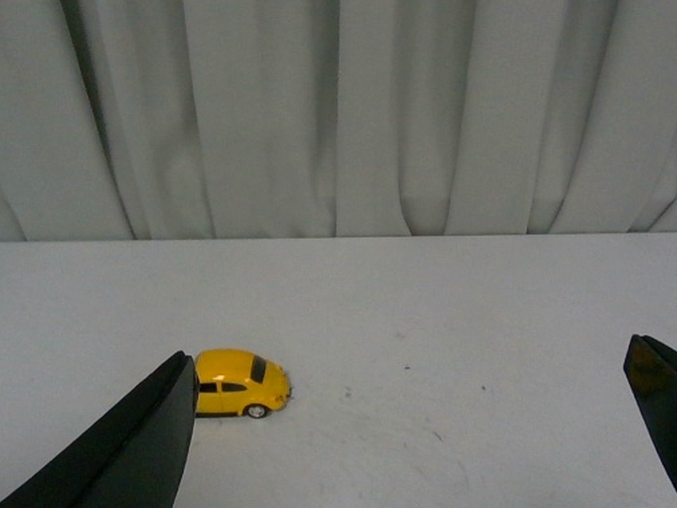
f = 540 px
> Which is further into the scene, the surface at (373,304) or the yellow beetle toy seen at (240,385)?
the surface at (373,304)
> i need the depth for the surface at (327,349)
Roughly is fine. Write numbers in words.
nineteen inches
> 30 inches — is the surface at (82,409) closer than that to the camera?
yes
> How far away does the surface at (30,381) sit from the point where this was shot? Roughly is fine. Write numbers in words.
eighteen inches
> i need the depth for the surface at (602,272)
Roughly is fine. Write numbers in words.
twenty-four inches
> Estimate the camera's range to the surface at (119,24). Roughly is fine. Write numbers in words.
eighteen inches
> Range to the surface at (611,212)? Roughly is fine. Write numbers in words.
twenty-two inches
